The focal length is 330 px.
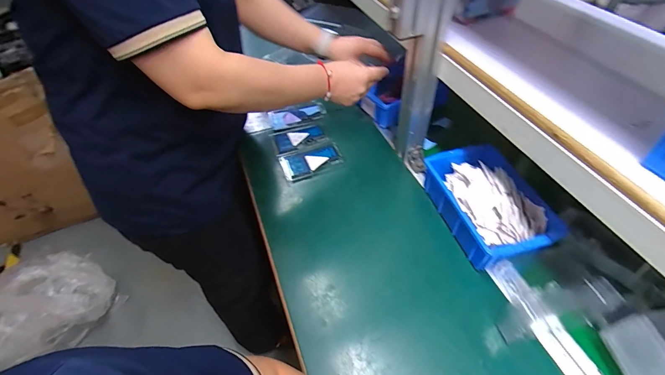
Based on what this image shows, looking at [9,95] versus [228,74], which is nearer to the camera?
[228,74]

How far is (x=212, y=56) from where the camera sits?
0.427m

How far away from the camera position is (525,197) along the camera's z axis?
52.0 cm

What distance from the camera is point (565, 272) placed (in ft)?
1.649

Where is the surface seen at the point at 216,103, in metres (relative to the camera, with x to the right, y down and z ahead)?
(-0.162, -0.117, 0.464)

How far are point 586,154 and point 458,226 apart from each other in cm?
20.8

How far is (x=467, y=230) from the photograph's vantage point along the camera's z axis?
19.72 inches

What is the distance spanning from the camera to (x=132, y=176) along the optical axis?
0.547m

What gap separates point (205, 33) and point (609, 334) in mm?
624

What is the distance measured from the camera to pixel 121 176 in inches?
21.33

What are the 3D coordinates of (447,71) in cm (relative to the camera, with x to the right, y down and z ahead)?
(18.6, -18.6, 53.5)

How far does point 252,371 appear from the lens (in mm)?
325

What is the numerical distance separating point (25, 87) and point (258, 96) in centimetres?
111.0

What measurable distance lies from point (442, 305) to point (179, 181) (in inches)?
19.05

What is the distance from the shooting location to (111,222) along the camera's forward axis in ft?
1.934

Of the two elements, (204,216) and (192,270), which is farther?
(192,270)

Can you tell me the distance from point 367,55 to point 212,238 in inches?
20.40

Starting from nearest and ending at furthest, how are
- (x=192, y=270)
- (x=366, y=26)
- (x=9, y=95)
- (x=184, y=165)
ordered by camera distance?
(x=184, y=165), (x=192, y=270), (x=366, y=26), (x=9, y=95)

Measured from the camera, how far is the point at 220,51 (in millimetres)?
434

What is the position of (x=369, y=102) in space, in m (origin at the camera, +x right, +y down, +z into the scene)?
(0.083, -0.188, 0.739)

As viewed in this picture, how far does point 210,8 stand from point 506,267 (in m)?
0.562

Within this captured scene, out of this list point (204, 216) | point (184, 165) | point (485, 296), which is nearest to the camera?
point (485, 296)
